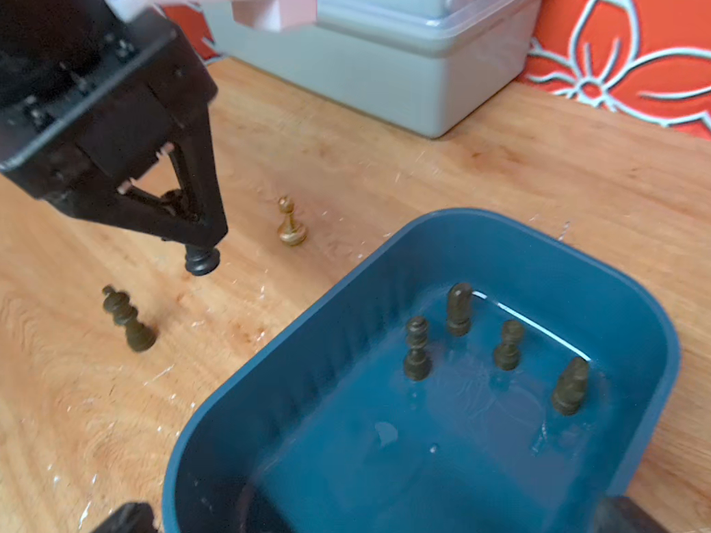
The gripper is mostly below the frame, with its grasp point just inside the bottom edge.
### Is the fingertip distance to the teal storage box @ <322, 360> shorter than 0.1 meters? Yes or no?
No

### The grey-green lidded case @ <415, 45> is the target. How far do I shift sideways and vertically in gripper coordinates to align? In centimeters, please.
It's 3 centimeters to the right and 6 centimeters up.

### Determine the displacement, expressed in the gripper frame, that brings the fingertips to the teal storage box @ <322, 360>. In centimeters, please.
Measured from the fingertips in the gripper frame, the teal storage box @ <322, 360> lies 3 centimeters to the left, 9 centimeters down and 16 centimeters forward.

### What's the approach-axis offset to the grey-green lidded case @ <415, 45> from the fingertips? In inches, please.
16 inches in the pointing direction.

